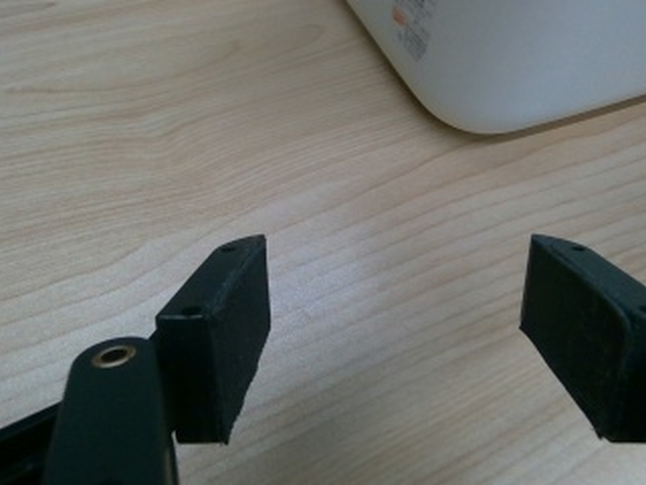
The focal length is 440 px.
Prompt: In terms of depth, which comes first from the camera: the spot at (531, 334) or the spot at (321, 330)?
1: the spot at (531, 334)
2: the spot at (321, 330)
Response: 1

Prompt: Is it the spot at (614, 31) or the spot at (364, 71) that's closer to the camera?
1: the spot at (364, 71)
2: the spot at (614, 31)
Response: 2

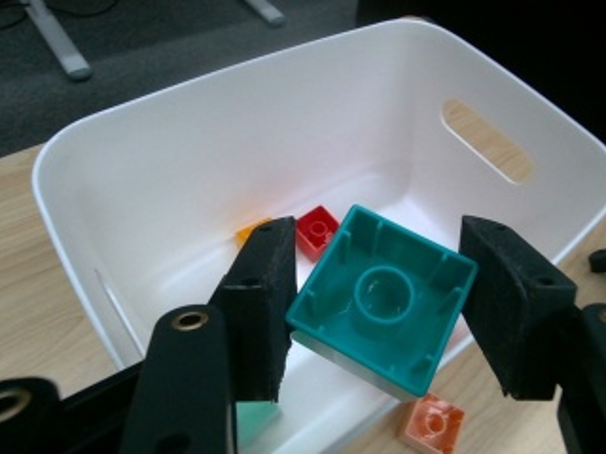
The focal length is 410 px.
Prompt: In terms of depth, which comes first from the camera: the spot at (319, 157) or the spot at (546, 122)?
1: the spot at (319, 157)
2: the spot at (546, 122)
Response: 2

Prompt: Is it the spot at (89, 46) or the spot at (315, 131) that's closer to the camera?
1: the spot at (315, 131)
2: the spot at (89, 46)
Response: 1

